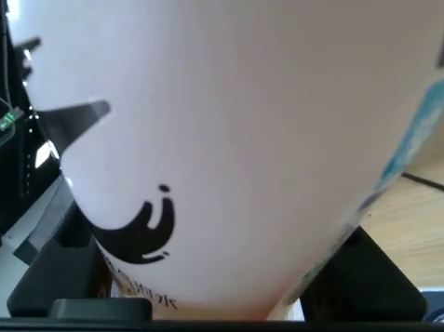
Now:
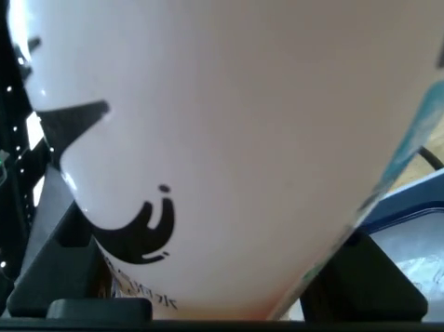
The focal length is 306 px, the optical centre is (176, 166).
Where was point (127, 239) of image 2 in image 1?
on the gripper
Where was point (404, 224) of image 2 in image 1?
out of view
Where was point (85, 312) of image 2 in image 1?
on the gripper
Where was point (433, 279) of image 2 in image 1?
out of view
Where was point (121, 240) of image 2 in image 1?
on the gripper
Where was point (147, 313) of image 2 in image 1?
on the gripper
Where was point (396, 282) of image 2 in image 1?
on the gripper
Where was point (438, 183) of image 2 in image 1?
out of view
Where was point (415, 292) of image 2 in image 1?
on the gripper
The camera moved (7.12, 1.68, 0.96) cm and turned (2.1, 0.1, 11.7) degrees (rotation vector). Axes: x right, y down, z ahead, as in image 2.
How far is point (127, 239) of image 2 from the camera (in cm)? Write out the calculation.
Match in image 1: it moves with the camera, so can't triangulate
Depth ≈ 6.2 cm
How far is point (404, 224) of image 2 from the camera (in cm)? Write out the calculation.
Match in image 1: out of view, so can't triangulate
Depth ≈ 12.1 cm
